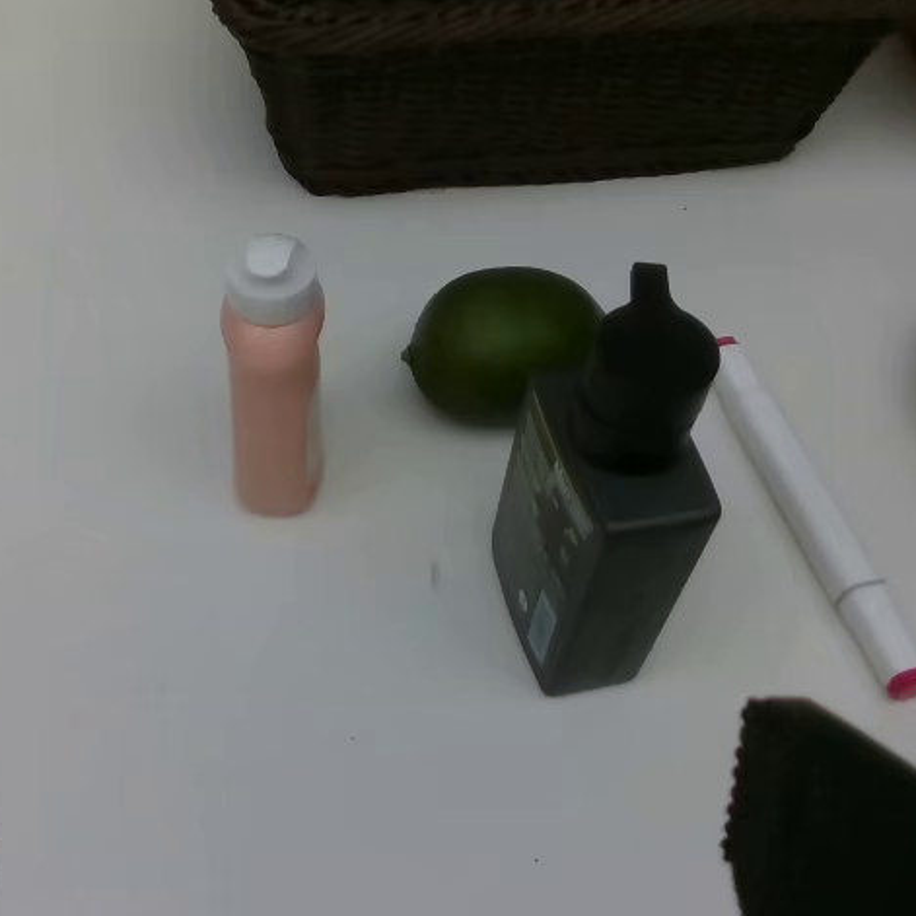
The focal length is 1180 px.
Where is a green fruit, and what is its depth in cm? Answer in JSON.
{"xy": [500, 323], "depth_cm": 43.1}
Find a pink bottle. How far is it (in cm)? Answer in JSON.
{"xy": [271, 308], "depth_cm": 35.3}
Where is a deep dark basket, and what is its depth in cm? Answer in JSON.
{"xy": [397, 84], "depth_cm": 48.1}
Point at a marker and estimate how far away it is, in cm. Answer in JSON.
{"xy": [854, 590], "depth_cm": 40.8}
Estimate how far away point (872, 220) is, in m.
0.539
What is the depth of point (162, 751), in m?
0.381
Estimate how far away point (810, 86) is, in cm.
50.6
